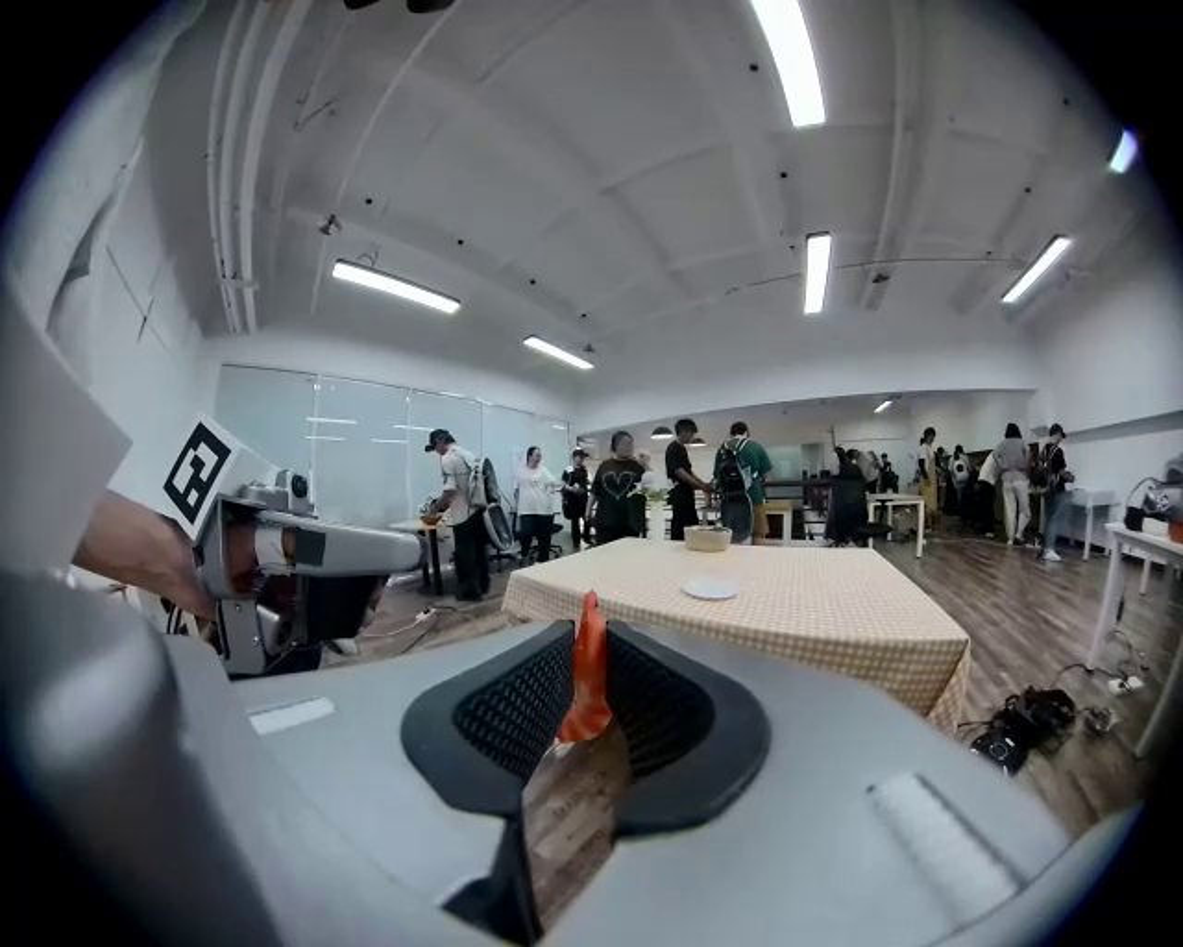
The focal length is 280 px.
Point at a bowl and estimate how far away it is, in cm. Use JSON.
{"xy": [707, 539], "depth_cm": 112.1}
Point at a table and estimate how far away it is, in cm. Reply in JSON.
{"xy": [834, 620], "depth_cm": 43.2}
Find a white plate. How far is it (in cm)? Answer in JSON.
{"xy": [707, 590], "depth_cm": 68.0}
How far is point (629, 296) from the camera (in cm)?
350.0
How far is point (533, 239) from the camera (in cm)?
243.4
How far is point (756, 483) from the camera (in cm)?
244.2
